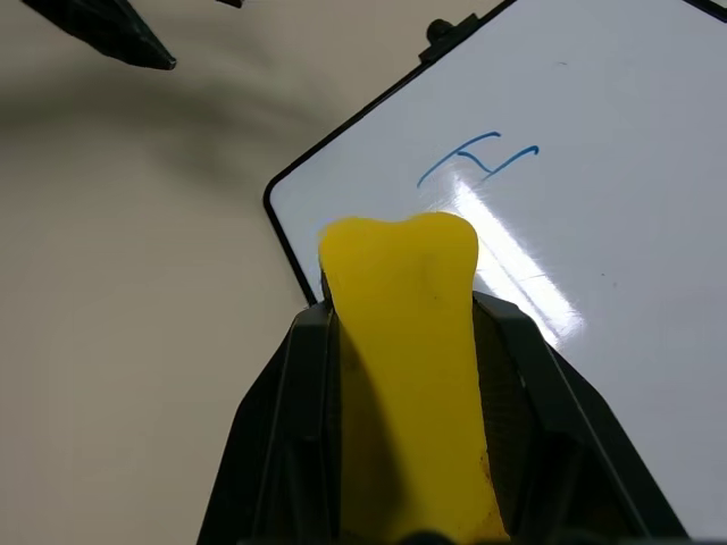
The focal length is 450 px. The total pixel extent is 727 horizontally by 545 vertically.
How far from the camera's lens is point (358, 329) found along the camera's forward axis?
9.0 cm

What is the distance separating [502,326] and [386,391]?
0.081ft

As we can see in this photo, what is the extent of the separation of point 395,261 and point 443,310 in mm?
15

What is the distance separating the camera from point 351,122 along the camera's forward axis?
0.618ft

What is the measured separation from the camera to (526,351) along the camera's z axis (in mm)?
71

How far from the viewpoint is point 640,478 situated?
58mm

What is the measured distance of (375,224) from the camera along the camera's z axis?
106 mm

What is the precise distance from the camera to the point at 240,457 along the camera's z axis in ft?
0.20

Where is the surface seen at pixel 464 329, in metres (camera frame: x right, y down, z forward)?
(0.021, 0.012, 0.089)

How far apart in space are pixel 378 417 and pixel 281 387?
2.5 centimetres

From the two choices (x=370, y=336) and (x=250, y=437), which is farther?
(x=370, y=336)

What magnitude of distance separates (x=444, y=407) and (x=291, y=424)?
0.110 ft

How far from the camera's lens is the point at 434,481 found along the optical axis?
8.0cm

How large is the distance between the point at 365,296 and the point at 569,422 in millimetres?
45

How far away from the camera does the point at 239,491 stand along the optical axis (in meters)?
0.06

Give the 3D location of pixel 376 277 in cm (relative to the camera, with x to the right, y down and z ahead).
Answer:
(0.4, 0.1, 9.6)

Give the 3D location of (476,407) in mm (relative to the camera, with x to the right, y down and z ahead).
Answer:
(22, 25, 84)

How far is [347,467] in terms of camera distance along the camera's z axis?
0.271ft
